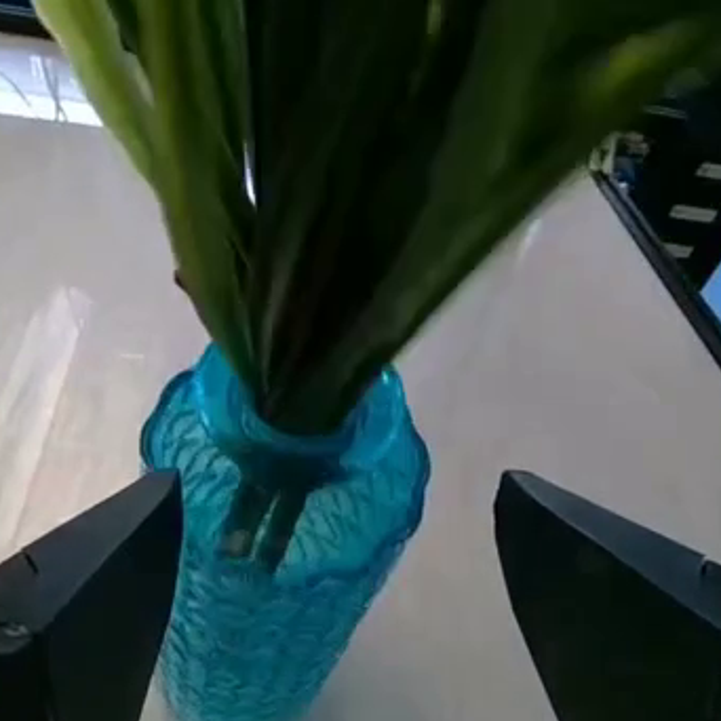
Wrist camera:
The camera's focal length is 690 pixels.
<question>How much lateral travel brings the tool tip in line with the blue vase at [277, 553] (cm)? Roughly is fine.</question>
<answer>Close to 1 centimeter left.</answer>
